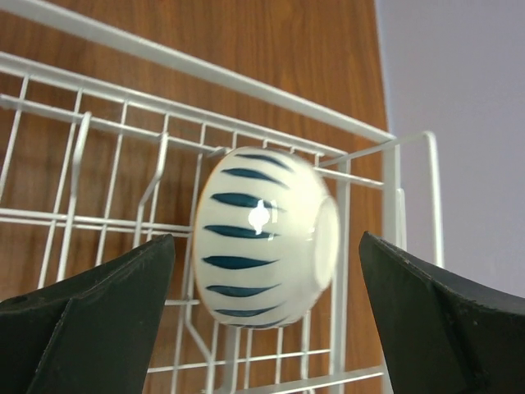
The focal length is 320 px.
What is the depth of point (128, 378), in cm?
10.2
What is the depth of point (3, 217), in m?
0.20
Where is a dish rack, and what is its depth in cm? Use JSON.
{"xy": [43, 12], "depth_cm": 13.6}
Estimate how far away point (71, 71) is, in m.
0.23
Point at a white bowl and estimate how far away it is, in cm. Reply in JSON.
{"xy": [267, 227], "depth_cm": 15.2}
